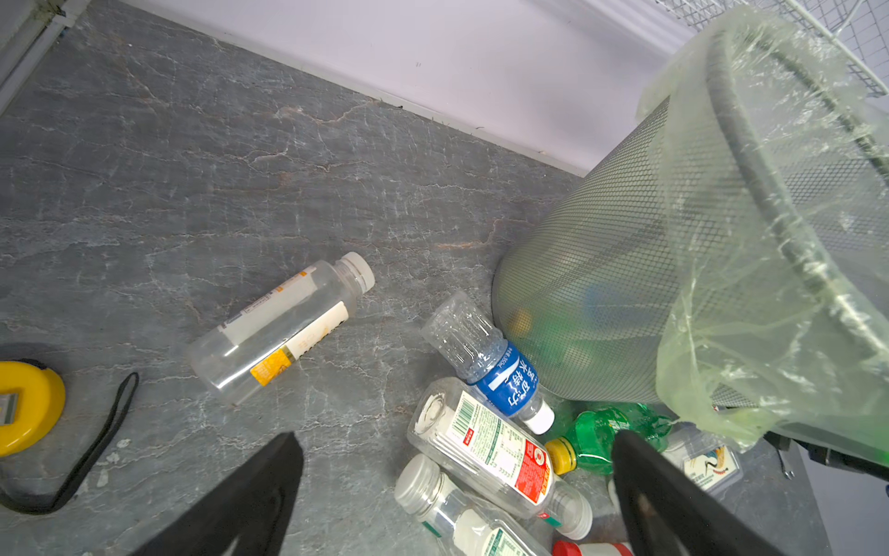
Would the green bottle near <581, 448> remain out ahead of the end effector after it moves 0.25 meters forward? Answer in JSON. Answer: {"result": false}
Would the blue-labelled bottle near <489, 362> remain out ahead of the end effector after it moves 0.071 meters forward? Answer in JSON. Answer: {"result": true}
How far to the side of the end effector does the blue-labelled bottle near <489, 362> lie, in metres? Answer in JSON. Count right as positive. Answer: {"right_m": 0.040}
